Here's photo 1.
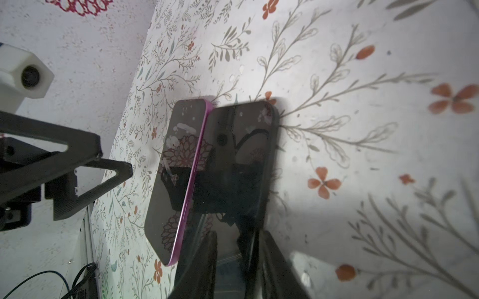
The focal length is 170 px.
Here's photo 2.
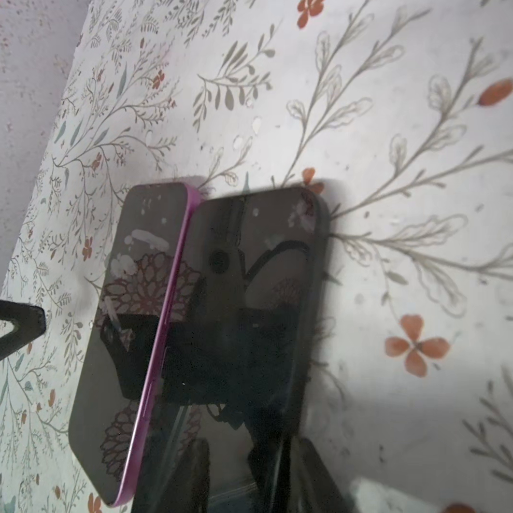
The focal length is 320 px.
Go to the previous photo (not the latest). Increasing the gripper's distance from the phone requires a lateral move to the right.
